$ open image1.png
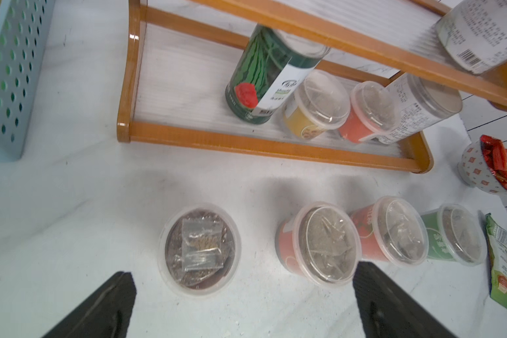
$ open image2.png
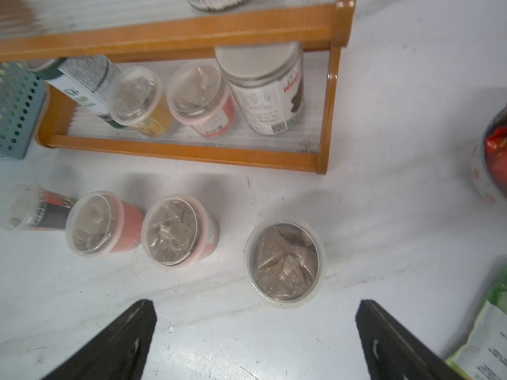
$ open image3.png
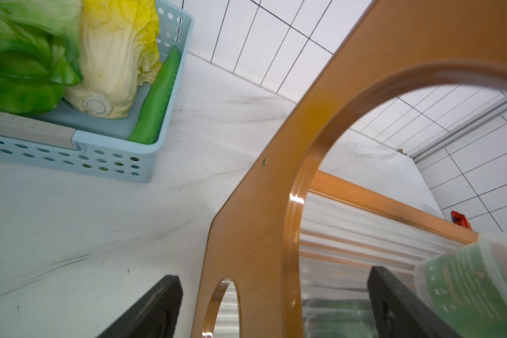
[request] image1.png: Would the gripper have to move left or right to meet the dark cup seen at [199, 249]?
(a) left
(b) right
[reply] (a) left
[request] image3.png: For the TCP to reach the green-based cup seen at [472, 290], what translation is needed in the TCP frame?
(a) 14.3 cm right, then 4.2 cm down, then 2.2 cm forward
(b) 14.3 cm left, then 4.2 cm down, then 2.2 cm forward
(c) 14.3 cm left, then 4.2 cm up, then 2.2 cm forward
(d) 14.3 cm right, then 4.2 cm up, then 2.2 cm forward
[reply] (a) 14.3 cm right, then 4.2 cm down, then 2.2 cm forward
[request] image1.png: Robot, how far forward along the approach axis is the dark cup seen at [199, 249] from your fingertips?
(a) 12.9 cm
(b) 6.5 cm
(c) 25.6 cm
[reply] (b) 6.5 cm
